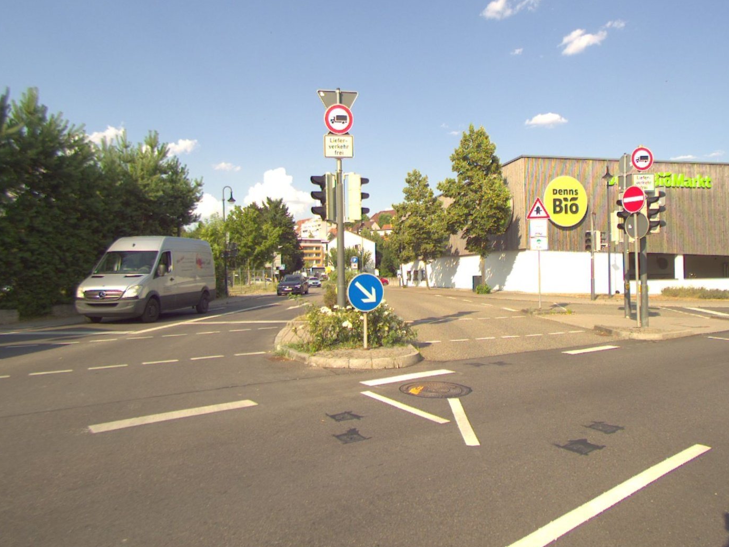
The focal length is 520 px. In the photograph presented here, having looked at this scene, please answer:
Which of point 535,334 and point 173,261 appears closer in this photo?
point 535,334

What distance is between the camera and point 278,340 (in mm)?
10488

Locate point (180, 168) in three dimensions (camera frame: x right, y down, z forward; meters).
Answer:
(-9.00, -5.00, 26.19)

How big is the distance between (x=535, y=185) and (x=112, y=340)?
26.1m

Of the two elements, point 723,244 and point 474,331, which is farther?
point 723,244

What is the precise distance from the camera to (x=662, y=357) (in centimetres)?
875

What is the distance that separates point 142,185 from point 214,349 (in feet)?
48.2

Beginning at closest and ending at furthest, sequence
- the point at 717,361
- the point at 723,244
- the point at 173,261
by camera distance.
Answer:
the point at 717,361, the point at 173,261, the point at 723,244

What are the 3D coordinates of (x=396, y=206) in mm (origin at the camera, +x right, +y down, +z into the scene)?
(2728, -5286, 42693)

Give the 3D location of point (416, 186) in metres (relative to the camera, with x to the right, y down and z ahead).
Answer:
(4.25, -6.73, 42.08)

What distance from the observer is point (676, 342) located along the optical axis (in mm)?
10358

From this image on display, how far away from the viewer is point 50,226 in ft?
56.8

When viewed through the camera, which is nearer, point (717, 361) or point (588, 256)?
point (717, 361)

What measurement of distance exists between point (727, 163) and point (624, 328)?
29523 mm

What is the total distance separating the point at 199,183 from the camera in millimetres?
25872

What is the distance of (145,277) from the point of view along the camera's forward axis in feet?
50.6

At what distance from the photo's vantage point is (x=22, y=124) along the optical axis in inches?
609

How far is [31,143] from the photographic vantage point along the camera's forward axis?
626 inches

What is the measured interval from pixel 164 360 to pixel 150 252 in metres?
11.7

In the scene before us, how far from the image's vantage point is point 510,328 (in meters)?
12.6

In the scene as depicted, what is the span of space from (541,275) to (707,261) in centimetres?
1902

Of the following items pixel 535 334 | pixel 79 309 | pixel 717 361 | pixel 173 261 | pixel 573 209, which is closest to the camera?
pixel 717 361

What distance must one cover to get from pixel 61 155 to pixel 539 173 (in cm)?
2470
